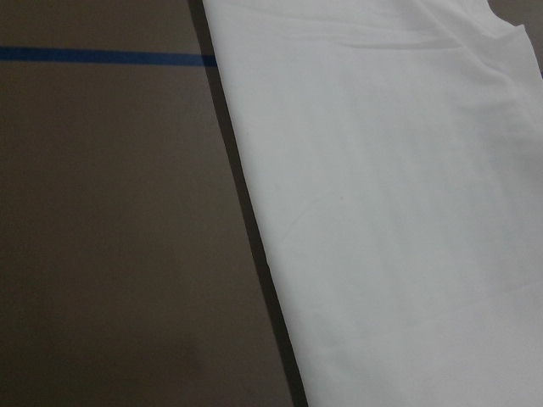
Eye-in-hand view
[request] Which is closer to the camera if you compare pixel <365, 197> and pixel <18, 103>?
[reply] pixel <18, 103>
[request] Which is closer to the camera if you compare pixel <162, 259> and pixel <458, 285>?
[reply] pixel <162, 259>
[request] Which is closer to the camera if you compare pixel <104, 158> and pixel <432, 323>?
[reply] pixel <104, 158>
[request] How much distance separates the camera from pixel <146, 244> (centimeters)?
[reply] 22.8
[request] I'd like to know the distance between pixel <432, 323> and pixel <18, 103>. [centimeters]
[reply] 30.4
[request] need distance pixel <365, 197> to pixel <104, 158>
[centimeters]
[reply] 18.2
